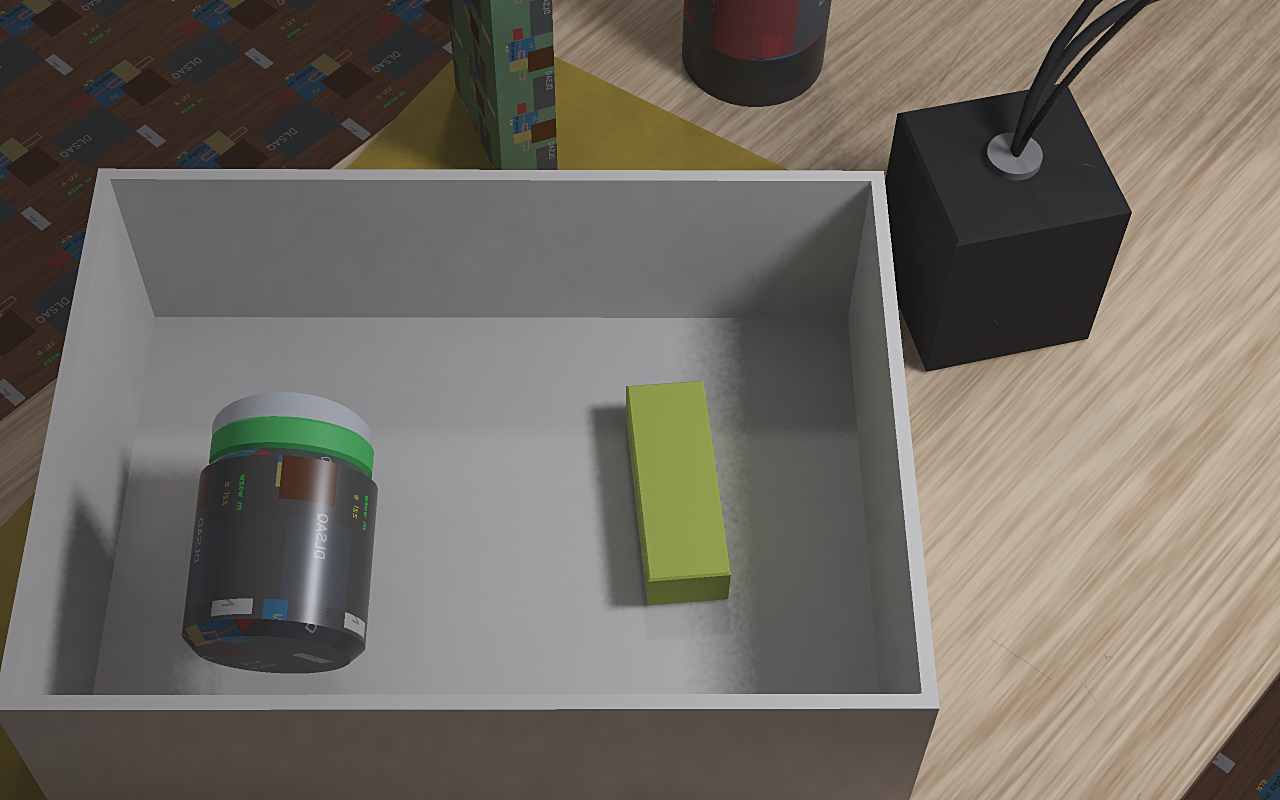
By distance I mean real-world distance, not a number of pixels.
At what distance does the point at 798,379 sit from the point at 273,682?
0.324m

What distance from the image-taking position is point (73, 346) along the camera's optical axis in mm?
924

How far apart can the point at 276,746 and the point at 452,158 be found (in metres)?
0.424

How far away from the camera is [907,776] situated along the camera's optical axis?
0.883m

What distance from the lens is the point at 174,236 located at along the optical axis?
102.1 centimetres

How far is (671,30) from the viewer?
121.5 centimetres

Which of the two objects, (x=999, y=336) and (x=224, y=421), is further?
(x=999, y=336)

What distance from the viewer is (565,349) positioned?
1070mm

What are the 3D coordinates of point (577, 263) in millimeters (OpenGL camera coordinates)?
(-34, 73, -1042)

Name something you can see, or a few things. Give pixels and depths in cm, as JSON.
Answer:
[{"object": "block", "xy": [676, 494], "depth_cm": 98.7}]

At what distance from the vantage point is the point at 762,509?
3.328ft

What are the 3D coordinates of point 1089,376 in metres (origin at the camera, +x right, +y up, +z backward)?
(0.248, 0.013, -1.070)

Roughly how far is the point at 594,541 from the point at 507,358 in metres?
0.126

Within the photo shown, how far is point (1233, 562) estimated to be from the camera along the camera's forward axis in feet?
3.298

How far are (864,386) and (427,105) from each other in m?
0.340

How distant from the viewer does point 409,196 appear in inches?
39.19

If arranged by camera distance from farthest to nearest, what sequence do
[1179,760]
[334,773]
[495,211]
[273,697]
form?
[495,211], [1179,760], [334,773], [273,697]

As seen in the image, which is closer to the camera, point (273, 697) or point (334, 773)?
point (273, 697)
